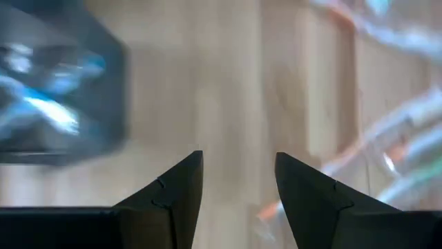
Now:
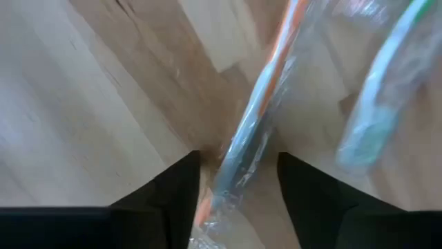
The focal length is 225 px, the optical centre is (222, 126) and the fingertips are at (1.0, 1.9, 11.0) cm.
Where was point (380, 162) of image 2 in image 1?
out of view
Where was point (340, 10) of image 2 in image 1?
[378, 162]
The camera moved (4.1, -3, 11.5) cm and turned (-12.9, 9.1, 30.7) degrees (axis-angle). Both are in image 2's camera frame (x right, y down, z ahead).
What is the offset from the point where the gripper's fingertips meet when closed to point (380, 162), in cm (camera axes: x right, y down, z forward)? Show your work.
Same point in image 1: out of view, so can't triangulate
Estimated depth ≈ 11.8 cm
Right of the camera = (x - centre x) · depth / focal length = (380 - 222) · 11.8 / 225 = 8.3 cm
Down from the camera = (y - centre y) · depth / focal length = (162 - 126) · 11.8 / 225 = 1.9 cm
From the fingertips = (right, down, depth) - fingertips = (8.3, 1.9, 11.8) - (1.0, 1.9, 11.0) = (7.3, 0.0, 0.8) cm
Would the fingertips close on that exact spot? no
